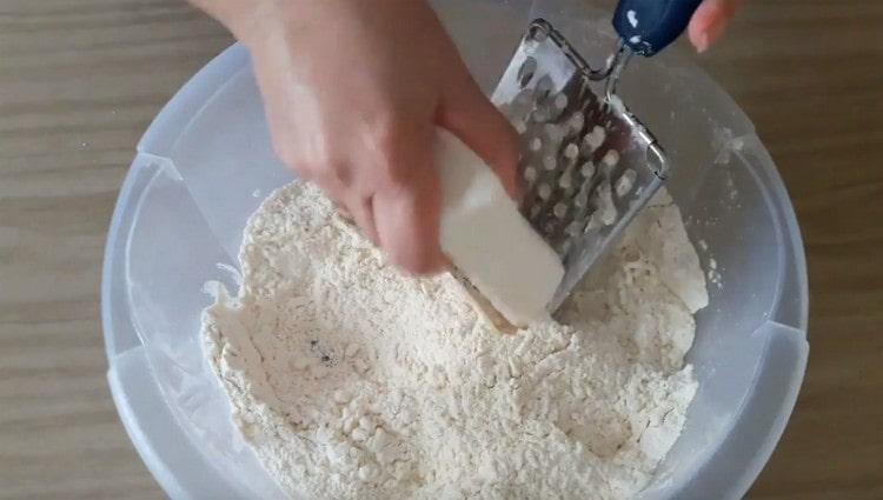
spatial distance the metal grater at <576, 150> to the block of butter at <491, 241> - 7.1 cm
